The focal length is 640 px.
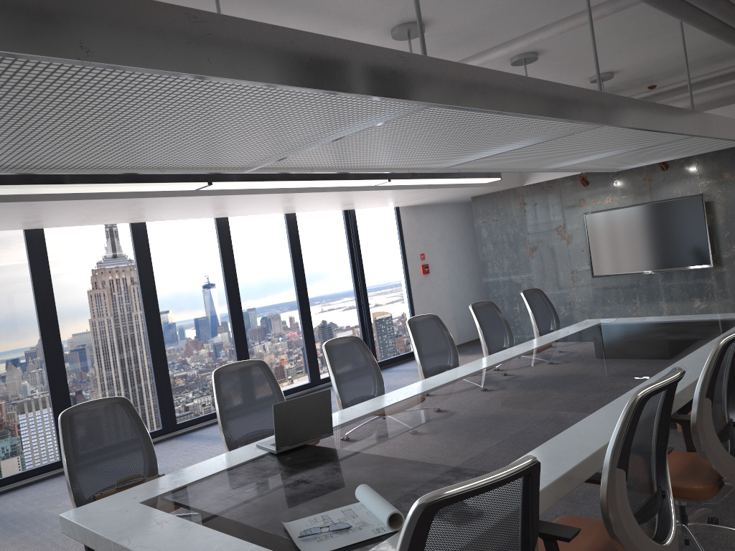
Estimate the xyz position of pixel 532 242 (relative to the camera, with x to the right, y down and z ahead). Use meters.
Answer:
(2.58, -0.52, 9.98)

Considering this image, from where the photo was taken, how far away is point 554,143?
4.26 meters

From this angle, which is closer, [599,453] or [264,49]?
[264,49]

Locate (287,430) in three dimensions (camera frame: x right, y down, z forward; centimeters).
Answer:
(-44, 84, 346)

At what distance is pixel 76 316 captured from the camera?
272 inches

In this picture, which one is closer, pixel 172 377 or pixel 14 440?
pixel 14 440

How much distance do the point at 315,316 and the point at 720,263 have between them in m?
5.45

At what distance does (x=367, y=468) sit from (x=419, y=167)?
2268 millimetres

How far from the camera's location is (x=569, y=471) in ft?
8.47

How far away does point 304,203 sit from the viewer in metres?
7.83

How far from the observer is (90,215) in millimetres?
6097

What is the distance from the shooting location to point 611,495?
7.16 feet

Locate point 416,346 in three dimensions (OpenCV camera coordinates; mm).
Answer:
(424, 615, 5484)

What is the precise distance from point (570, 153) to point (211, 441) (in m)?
4.80

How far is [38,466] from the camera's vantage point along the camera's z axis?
21.3ft

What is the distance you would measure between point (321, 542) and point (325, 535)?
50mm

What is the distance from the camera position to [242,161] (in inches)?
129

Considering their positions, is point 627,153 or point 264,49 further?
point 627,153

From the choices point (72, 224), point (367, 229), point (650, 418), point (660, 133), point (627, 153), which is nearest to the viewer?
point (650, 418)

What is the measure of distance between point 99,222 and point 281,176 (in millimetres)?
2576

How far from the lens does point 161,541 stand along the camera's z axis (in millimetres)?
2471

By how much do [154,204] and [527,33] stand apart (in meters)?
3.63

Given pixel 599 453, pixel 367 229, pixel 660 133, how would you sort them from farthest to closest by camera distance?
pixel 367 229
pixel 660 133
pixel 599 453
